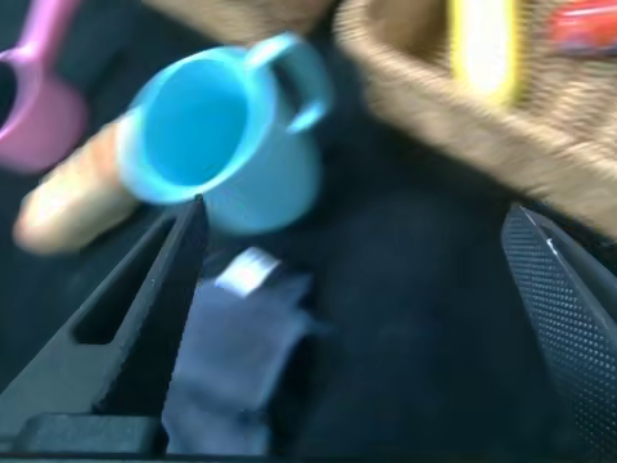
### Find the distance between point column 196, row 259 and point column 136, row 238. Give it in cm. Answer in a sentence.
The straight-line distance between point column 196, row 259 and point column 136, row 238 is 23.0 cm.

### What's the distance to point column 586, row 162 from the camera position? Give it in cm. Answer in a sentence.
In camera coordinates, point column 586, row 162 has a depth of 16.2 cm.

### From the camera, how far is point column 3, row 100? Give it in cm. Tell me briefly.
Point column 3, row 100 sits 36.4 cm from the camera.

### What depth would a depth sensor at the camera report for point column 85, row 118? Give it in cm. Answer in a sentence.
Along the camera's viewing axis, point column 85, row 118 is 38.1 cm out.

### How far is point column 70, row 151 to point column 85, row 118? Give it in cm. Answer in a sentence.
The straight-line distance between point column 70, row 151 and point column 85, row 118 is 3.2 cm.

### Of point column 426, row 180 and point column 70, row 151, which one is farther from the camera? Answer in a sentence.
Depth comparison of point column 70, row 151 and point column 426, row 180: the farther is point column 70, row 151.

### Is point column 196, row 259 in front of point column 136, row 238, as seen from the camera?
yes

